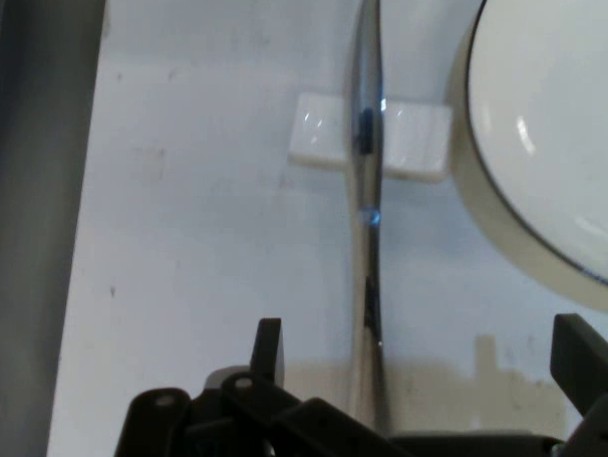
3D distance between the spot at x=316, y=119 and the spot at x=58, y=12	0.193 metres
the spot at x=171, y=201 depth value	0.318 metres
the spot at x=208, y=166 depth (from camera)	0.316 metres
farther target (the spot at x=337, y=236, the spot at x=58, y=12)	The spot at x=58, y=12
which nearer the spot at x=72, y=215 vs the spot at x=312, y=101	The spot at x=312, y=101
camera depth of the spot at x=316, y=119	0.289 metres
